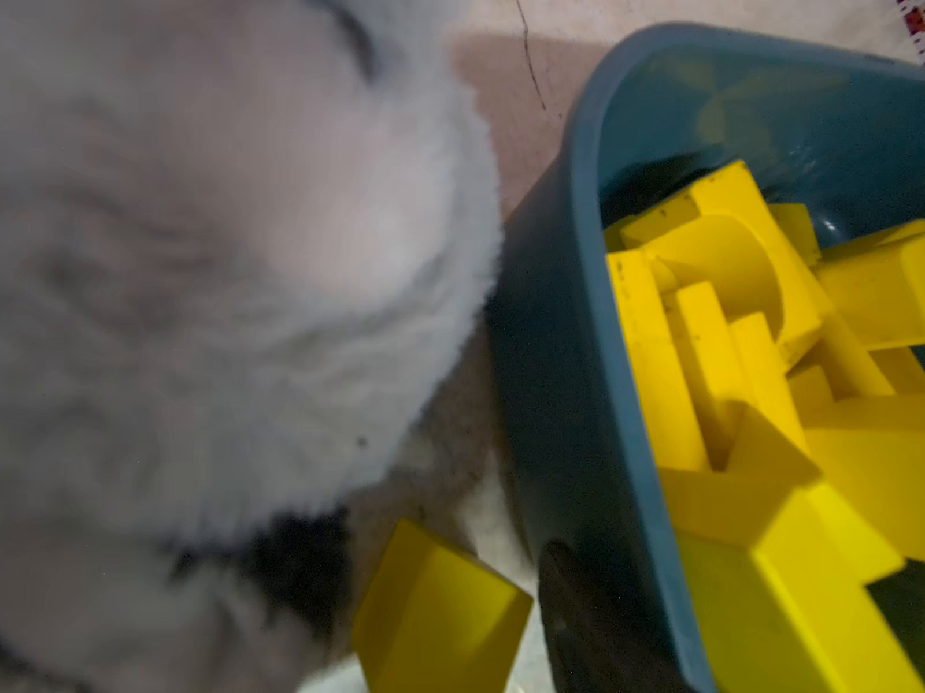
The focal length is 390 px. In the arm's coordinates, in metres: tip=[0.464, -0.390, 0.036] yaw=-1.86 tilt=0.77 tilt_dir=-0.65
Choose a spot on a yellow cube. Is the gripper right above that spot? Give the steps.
Yellow cube: pixel (440, 619)
Where the gripper would land: (422, 562)
Offset right in the image ≈ 0.000 m
Offset up in the image ≈ -0.008 m
Image right, in the arm's axes = (cos(yaw), sin(yaw)) = (cos(-1.86), sin(-1.86)) = (-0.285, -0.958)
Image up, in the arm's axes = (-sin(yaw), cos(yaw)) = (0.958, -0.285)
Move = offset right · image right + offset up · image up = 0.000 · (-0.285, -0.958) + (-0.008) · (0.958, -0.285) = (-0.008, 0.002) m
New position = tip + move = (0.464, -0.390) + (-0.008, 0.002) = (0.456, -0.388) m
Distance to move = √((-0.008)² + 0.002²) = 0.008 m
Lined up (within 0.02 m)? 0.008 < 0.02, so yes
